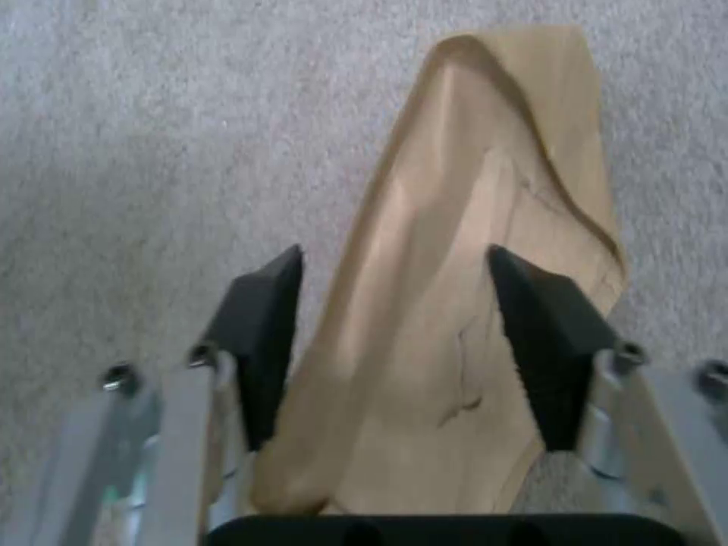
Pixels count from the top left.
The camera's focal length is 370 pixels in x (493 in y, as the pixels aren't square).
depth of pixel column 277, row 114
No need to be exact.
18 centimetres
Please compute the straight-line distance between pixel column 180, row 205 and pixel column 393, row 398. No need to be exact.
12 centimetres
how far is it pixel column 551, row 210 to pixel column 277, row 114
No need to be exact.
13 centimetres
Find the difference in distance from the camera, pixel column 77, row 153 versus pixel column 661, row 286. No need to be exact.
6 centimetres
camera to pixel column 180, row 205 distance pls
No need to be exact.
18 centimetres
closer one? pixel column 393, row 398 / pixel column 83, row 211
Pixel column 393, row 398
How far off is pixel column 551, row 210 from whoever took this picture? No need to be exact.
14 centimetres
